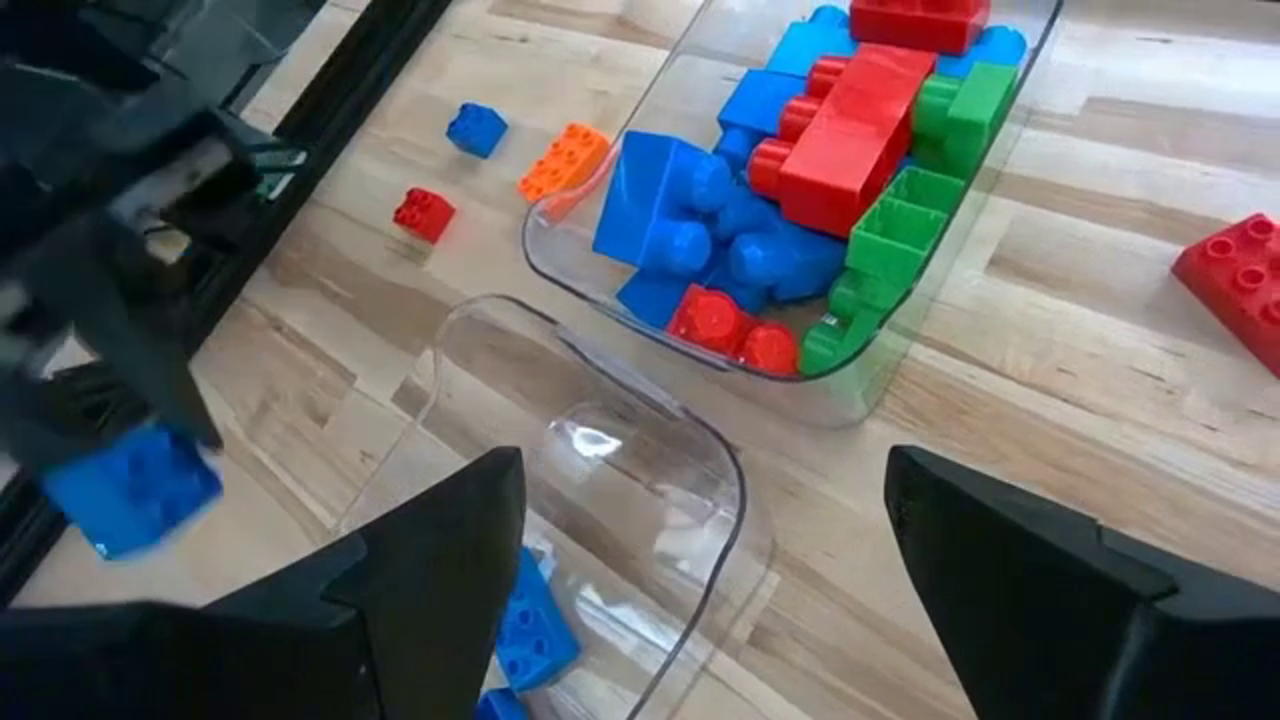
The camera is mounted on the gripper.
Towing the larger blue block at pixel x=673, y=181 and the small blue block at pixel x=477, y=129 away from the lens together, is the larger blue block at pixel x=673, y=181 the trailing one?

yes

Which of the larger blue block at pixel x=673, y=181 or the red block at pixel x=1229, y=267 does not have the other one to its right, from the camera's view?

the red block

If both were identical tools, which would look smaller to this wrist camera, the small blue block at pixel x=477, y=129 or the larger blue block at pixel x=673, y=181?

the small blue block

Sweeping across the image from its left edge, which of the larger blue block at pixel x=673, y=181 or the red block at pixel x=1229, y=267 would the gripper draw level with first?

the larger blue block

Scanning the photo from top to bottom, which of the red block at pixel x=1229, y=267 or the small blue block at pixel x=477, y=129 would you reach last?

the red block

